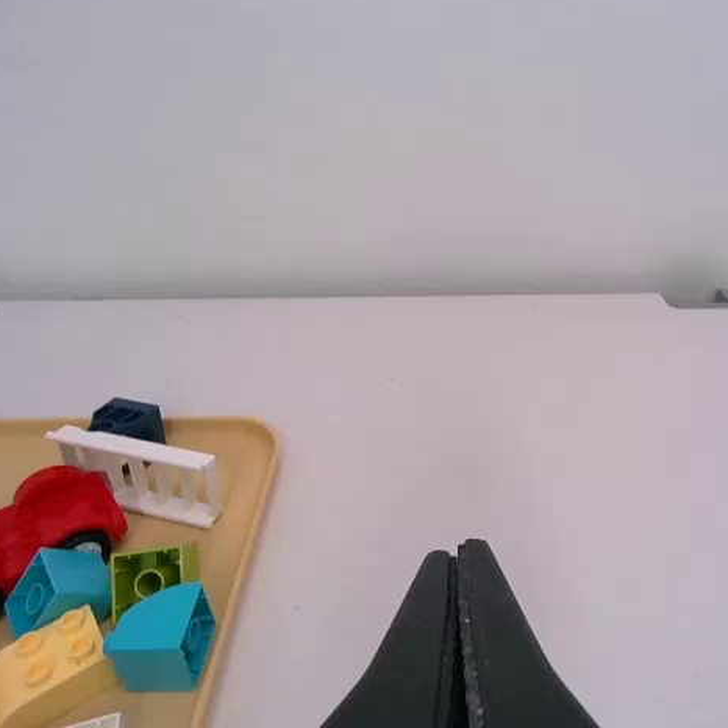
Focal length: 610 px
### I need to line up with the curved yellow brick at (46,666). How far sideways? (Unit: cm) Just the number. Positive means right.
-16.8

